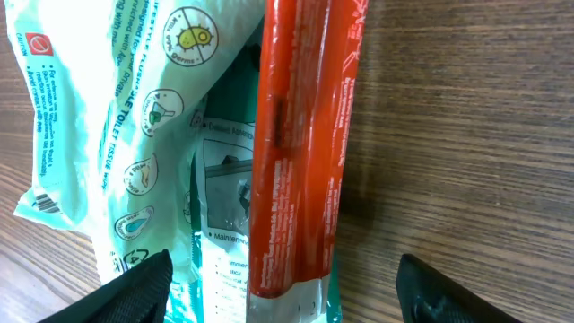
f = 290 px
Horizontally, the barcode at (x=47, y=205) is offset from the gripper to the left.
